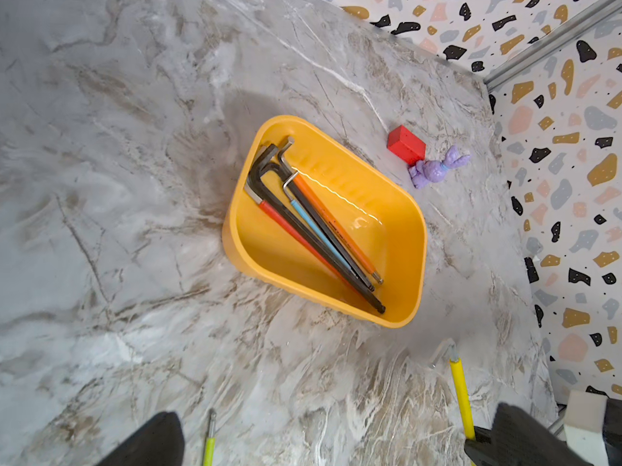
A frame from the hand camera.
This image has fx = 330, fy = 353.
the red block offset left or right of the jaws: Right: 4.1 in
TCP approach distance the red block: 17.2 in
